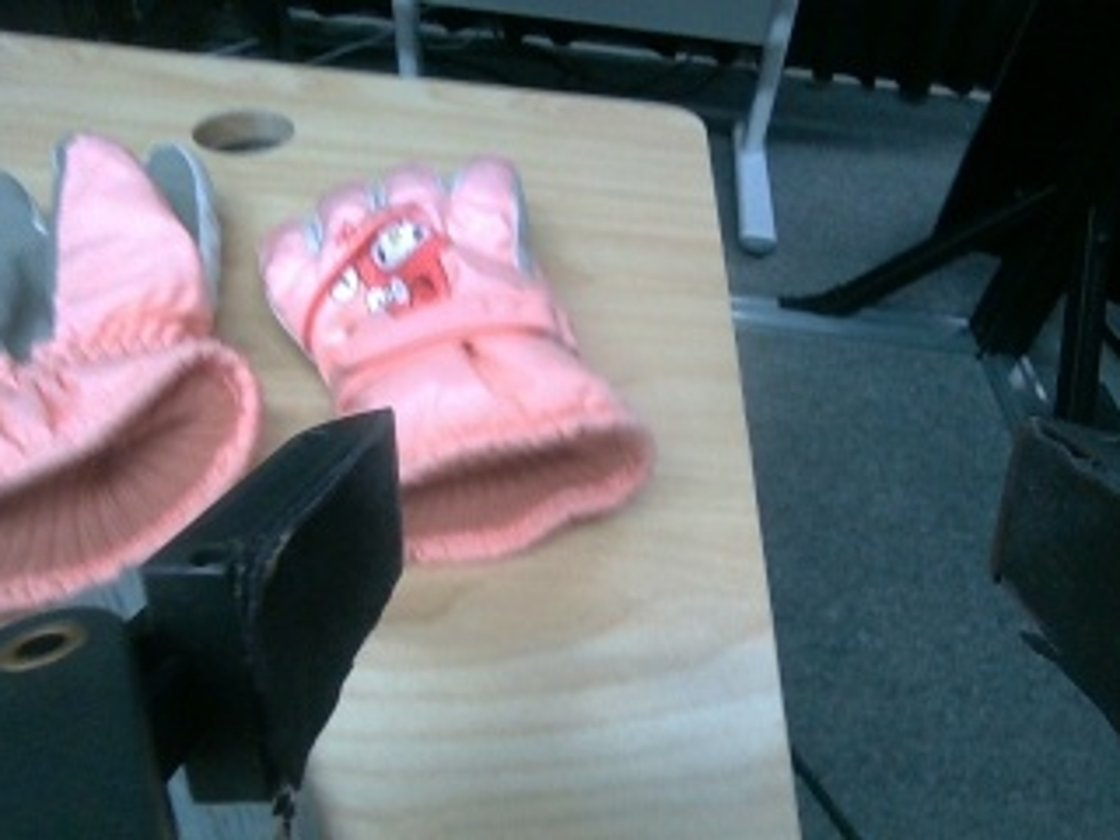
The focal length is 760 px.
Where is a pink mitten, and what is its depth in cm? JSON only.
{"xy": [407, 299], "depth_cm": 25.2}
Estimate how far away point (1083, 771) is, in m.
0.82
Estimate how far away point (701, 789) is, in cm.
19.6
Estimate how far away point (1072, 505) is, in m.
0.08
